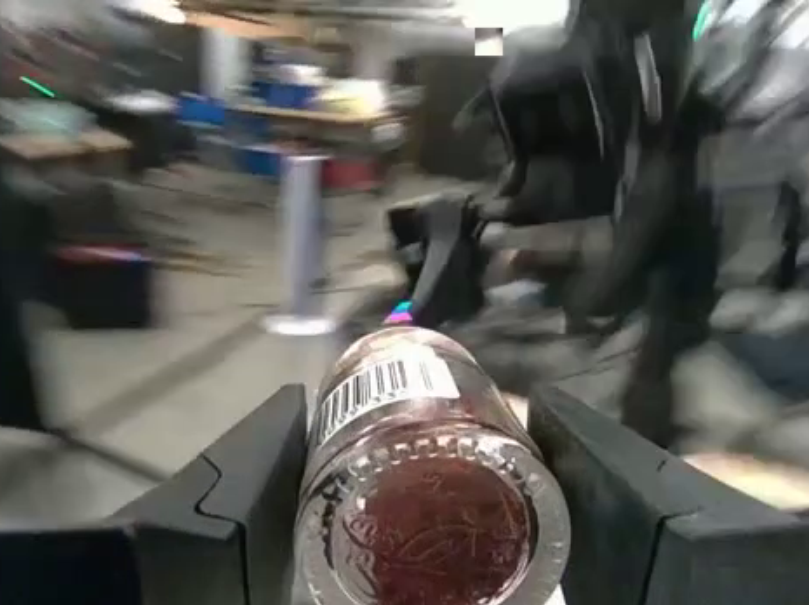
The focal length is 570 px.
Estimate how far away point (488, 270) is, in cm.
27.1
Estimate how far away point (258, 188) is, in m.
5.139
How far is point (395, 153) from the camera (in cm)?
502.8
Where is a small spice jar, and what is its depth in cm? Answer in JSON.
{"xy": [430, 532], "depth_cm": 7.6}
